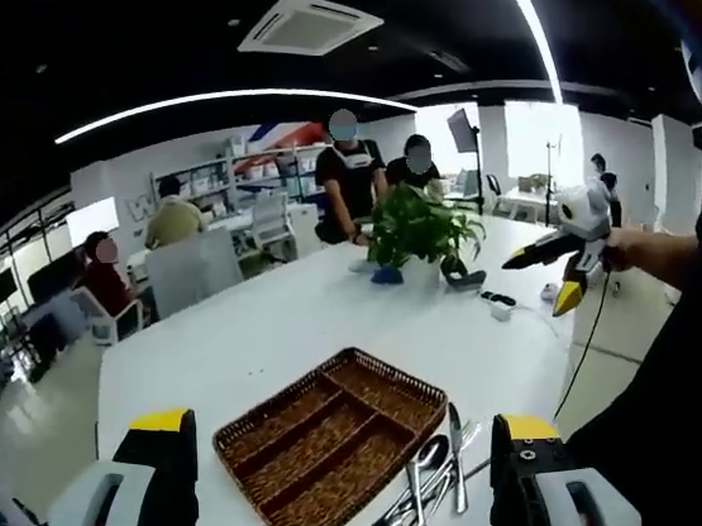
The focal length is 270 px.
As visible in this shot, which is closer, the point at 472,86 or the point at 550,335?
the point at 550,335

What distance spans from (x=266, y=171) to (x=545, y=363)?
18.884 ft

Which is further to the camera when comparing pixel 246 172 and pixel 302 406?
pixel 246 172

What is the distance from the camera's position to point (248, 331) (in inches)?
29.57

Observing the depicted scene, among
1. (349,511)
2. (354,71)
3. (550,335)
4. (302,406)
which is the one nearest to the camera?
(349,511)

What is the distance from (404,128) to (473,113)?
1.696 metres

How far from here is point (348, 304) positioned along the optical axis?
0.846 m

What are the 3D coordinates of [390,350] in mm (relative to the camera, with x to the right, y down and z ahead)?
(95, 209, 610)

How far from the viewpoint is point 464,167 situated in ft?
15.764

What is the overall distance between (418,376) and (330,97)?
20.378 feet

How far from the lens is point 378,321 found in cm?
73.0

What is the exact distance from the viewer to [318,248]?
3.354m

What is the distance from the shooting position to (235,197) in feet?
16.416

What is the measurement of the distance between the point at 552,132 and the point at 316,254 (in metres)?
4.910

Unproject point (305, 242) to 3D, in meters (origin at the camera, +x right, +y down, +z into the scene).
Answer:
(-0.560, -0.260, 3.266)

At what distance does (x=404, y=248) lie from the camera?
2.590 ft

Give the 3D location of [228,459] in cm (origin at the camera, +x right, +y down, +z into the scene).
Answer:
(-21.9, 34.2, 33.9)

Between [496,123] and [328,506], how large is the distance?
5809mm

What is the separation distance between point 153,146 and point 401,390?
5.984m

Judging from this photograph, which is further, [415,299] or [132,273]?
[132,273]

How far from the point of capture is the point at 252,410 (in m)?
0.409

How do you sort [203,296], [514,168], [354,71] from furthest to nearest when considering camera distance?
[514,168]
[354,71]
[203,296]

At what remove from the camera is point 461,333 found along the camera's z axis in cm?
63.1
